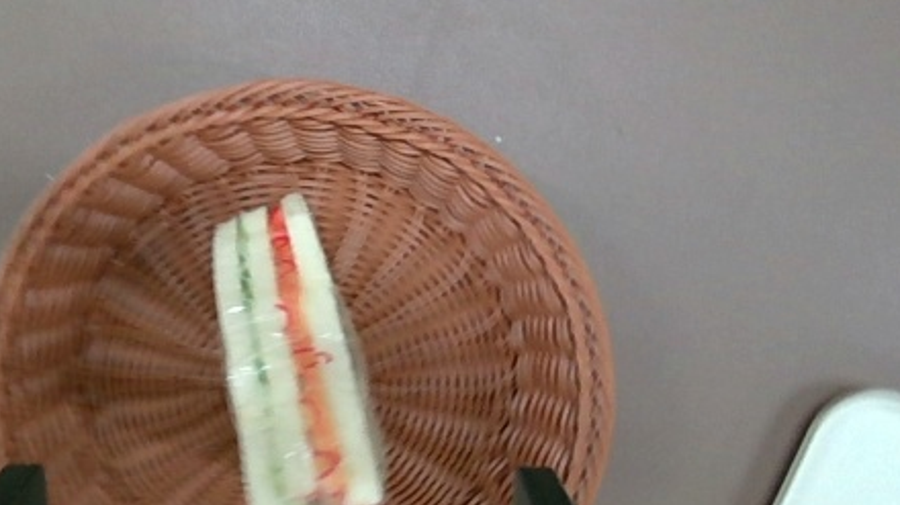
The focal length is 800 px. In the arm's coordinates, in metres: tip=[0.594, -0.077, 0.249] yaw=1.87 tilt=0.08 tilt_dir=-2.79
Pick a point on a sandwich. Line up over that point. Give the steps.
Sandwich: pixel (293, 375)
Going straight down, the gripper lands at: (315, 316)
Gap right in the picture ≈ -0.010 m
Gap up in the picture ≈ -0.021 m
Picture right, in the arm's axes = (cos(yaw), sin(yaw)) = (cos(1.87), sin(1.87)) = (-0.295, 0.956)
Picture up, in the arm's axes = (-sin(yaw), cos(yaw)) = (-0.956, -0.295)
Move = gap right × picture right + gap up × picture up = -0.010 × (-0.295, 0.956) + (-0.021) × (-0.956, -0.295) = (0.023, -0.003) m
Goal = tip + move = (0.594, -0.077) + (0.023, -0.003) = (0.617, -0.080) m
Length of the move = √(0.023² + (-0.003)²) = 0.023 m
Lined up before the move (within 0.02 m)? 0.023 ≥ 0.02, so no
